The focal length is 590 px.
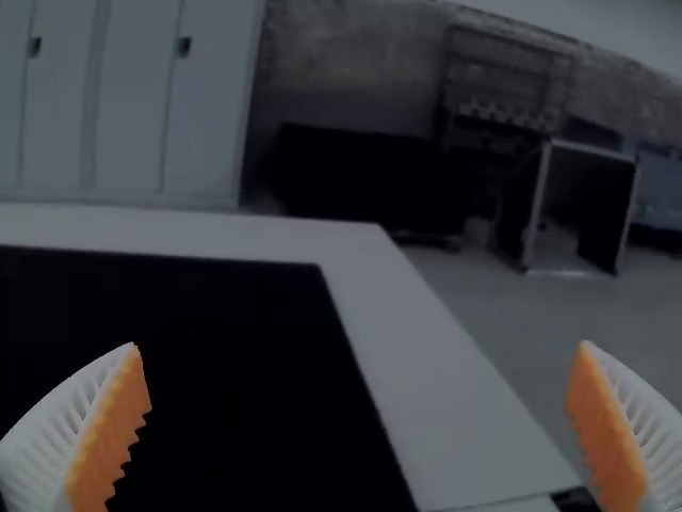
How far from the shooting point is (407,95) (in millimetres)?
3977

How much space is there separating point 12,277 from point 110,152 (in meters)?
2.853

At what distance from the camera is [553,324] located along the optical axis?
2.710 m

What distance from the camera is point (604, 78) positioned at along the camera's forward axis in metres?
3.996

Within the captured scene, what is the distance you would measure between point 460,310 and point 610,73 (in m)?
2.653

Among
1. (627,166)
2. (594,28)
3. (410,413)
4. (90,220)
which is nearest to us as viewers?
(410,413)

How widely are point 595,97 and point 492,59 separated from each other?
0.930 metres

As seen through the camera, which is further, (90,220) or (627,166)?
(627,166)

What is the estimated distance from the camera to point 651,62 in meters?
3.972

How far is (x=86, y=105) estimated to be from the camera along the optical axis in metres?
3.125

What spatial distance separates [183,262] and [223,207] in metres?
2.732

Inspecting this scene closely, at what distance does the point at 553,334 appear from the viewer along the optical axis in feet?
8.553

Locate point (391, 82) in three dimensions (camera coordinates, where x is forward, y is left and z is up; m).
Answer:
(3.919, -0.296, 1.278)

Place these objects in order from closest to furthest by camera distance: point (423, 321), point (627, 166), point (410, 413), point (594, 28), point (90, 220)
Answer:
point (410, 413), point (423, 321), point (90, 220), point (627, 166), point (594, 28)

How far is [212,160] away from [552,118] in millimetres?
2498

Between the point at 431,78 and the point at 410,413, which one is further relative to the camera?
the point at 431,78

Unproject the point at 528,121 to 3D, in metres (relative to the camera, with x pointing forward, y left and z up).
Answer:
(3.968, -1.291, 1.052)

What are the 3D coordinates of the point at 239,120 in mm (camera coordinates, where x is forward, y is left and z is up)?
(3395, 657, 880)

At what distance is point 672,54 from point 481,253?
2.643 meters

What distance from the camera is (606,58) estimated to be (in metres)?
3.928

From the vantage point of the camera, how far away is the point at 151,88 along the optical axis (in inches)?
125.50

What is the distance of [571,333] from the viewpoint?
2.641 metres
